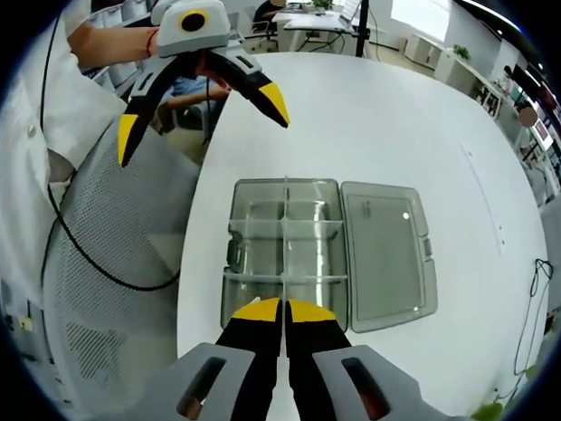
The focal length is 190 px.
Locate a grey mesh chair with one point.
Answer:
(112, 265)

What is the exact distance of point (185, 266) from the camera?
8.48 inches

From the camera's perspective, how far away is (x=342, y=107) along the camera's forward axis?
33.5 centimetres

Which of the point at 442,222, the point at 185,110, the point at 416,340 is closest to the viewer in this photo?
the point at 416,340

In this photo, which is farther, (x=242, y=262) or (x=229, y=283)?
(x=242, y=262)

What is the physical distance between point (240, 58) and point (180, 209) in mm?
214

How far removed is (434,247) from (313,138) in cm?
25.4

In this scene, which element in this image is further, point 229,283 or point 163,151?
point 163,151

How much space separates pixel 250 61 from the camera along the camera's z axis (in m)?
0.155

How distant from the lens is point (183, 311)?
190 millimetres

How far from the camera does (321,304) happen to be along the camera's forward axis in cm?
18.6

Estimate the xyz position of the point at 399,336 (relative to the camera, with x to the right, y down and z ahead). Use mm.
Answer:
(142, 150, 158)

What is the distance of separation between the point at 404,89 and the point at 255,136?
472 mm

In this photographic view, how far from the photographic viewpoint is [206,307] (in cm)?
19.2

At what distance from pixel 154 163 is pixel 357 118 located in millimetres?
355

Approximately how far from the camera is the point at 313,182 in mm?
205

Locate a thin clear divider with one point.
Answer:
(288, 228)

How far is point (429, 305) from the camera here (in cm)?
14.7

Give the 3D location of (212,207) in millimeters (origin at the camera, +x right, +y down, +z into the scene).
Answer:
(-93, -4, 250)
